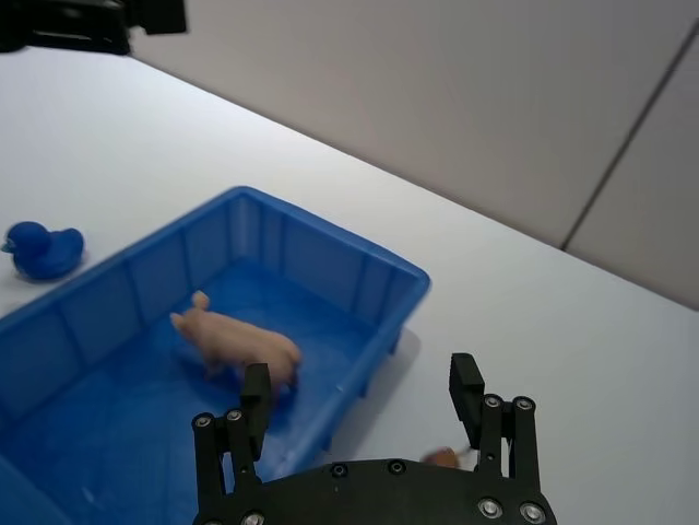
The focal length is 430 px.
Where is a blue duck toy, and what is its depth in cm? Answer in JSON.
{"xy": [43, 248], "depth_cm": 32.8}
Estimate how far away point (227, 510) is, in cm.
10.4
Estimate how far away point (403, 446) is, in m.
0.282
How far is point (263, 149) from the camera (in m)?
0.550
